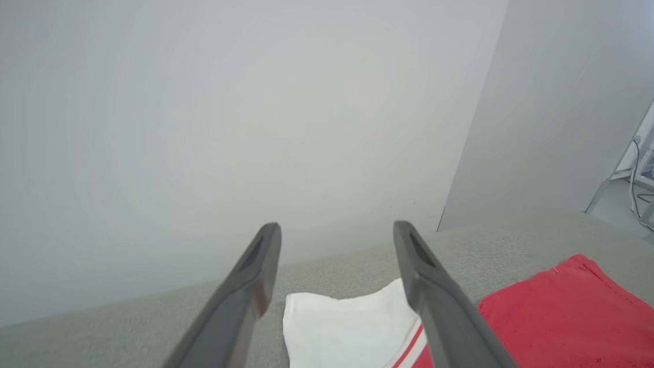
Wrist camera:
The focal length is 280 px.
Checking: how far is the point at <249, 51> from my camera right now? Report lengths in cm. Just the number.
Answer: 38.4
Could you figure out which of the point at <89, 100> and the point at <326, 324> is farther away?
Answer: point at <89, 100>
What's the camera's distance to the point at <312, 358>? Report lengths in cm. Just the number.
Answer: 23.8
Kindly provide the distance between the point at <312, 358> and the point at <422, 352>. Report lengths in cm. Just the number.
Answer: 9.7
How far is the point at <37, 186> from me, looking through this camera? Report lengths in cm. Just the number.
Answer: 37.9
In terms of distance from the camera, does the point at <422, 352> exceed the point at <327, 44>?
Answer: No.
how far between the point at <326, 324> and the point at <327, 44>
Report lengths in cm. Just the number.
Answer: 36.2
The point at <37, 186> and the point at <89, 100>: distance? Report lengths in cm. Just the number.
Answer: 14.2
